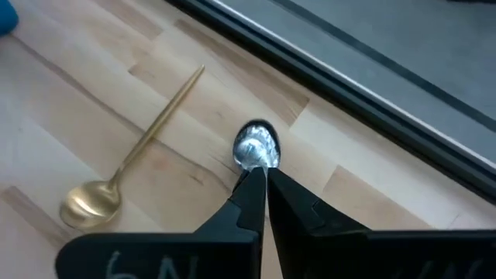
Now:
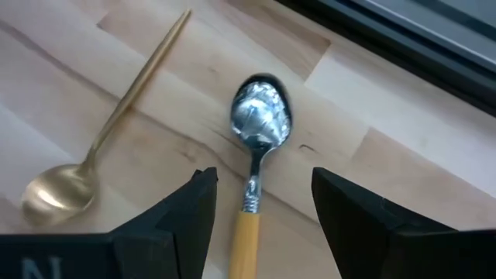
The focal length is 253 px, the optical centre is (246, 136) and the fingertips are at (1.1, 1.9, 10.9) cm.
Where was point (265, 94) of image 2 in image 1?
[260, 135]
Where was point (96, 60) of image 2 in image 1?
[126, 98]
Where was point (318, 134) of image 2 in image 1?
[300, 168]
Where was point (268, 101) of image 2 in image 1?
[263, 141]
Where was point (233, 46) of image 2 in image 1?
[236, 97]
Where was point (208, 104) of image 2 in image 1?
[215, 139]
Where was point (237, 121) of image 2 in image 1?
[238, 155]
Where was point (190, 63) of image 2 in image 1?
[201, 107]
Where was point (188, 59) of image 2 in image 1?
[200, 103]
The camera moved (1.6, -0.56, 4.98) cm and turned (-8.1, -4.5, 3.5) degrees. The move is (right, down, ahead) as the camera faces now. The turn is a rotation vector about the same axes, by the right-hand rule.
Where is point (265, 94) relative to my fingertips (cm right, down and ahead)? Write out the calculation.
In image 1: (260, 135)
Lens distortion: small
With the camera's turn undone = (260, 135) rotated by (8.1, 4.5, -3.5) degrees = (279, 97)
Disparity in x = 279 - 265 = 14 px
Pixels from centre = 279 - 246 = 33 px
Depth = (focal length · move right - pixels from centre · move ahead) / disparity = (253 · 1.6 - 33 · 4.98) / 14 = (404.8 - 164.34) / 14 = 240.46 / 14 = 17.2 cm
Right of the camera = (x - centre x) · depth / focal length = (265 - 246) · 17.2 / 253 = 1.3 cm
Down from the camera = (y - centre y) · depth / focal length = (94 - 136) · 17.2 / 253 = -2.9 cm
From the fingertips = (right, down, depth) - fingertips = (1.3, -2.9, 17.2) - (1.1, 1.9, 10.9) = (0.2, -4.8, 6.3) cm
Is that point where the fingertips would close? no
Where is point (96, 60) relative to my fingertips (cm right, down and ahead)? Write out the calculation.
In image 1: (126, 98)
Lens distortion: small
With the camera's turn undone = (126, 98) rotated by (8.1, 4.5, -3.5) degrees = (143, 69)
Disparity in x = 143 - 96 = 47 px
Pixels from centre = 143 - 246 = -103 px
Depth = (focal length · move right - pixels from centre · move ahead) / disparity = (253 · 1.6 - (-103) · 4.98) / 47 = (404.8 - (-512.94)) / 47 = 917.74 / 47 = 19.5 cm
Right of the camera ≈ -11.7 cm
Down from the camera ≈ -6.0 cm
From the fingertips = (right, down, depth) - fingertips = (-11.7, -6.0, 19.5) - (1.1, 1.9, 10.9) = (-12.8, -7.9, 8.6) cm
Is that point where the fingertips would close? no
